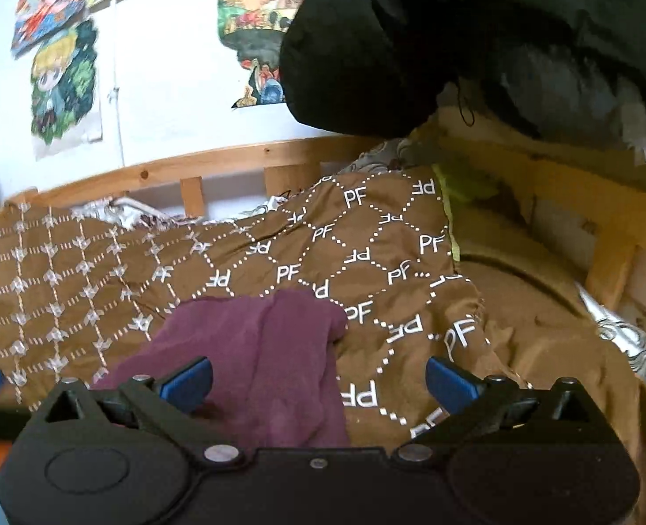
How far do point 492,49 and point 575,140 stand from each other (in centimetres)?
13.0

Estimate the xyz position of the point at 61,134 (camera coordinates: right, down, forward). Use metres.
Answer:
(-0.668, -0.341, 0.603)

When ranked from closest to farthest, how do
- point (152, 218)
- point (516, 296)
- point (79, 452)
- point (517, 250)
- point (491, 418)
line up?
1. point (79, 452)
2. point (491, 418)
3. point (516, 296)
4. point (517, 250)
5. point (152, 218)

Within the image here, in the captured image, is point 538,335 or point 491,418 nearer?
point 491,418

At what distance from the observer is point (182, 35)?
1.864ft

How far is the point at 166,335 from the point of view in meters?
0.328

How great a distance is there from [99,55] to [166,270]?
2.026 feet

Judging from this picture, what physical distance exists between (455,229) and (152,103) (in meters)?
0.687

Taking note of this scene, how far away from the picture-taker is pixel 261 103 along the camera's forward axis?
2.160ft

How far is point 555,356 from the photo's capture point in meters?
0.168

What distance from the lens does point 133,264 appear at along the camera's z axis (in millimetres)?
474

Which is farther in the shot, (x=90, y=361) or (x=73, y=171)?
(x=73, y=171)

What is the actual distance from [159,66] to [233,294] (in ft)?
1.910

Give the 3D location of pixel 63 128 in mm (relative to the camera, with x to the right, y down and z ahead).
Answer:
(-661, -356, 597)

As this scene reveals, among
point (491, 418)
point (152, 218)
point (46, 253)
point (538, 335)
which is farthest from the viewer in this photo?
point (152, 218)

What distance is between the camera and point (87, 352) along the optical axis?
338 mm

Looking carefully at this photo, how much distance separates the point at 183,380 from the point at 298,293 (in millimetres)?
218

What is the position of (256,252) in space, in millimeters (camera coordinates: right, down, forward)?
(-95, -14, 464)

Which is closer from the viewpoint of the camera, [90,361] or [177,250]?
[90,361]

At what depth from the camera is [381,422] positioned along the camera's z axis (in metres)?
0.213

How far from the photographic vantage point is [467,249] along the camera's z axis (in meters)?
0.344

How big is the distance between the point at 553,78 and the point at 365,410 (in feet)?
1.083

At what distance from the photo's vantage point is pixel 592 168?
252mm
